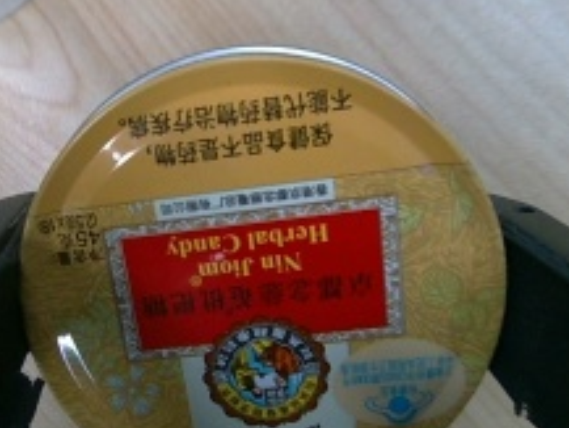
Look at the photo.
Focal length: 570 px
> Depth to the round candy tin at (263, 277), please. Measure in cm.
7.0 cm
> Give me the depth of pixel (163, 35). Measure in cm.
12.0 cm
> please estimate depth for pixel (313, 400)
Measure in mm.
75 mm
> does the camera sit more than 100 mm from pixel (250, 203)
no
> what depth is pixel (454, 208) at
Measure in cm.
7.1 cm
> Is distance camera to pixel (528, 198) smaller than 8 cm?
no
